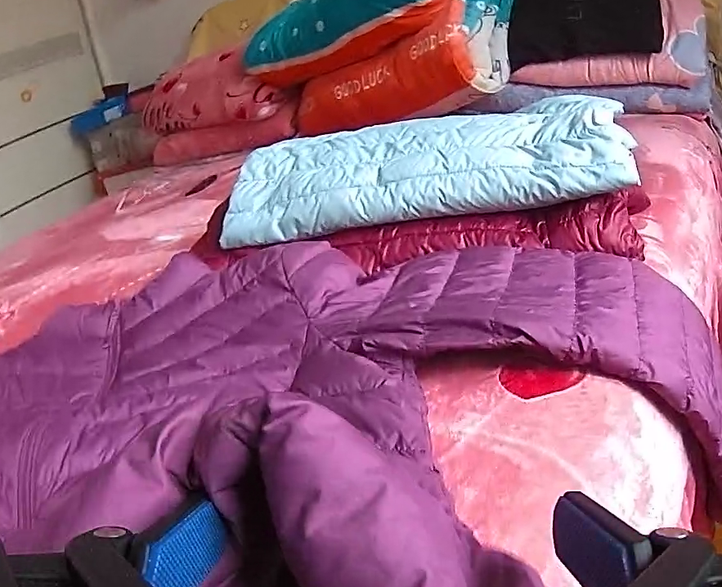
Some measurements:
what is distance of the surface at (91, 6) to the camera
A. 248.8 cm B. 430.8 cm
=> A.
What is the depth value of the surface at (190, 333)?
A. 51.1 cm B. 84.6 cm
=> A.
How far into the scene is the surface at (608, 19), counting from the camera?
A. 119.8 cm B. 69.4 cm
=> A.
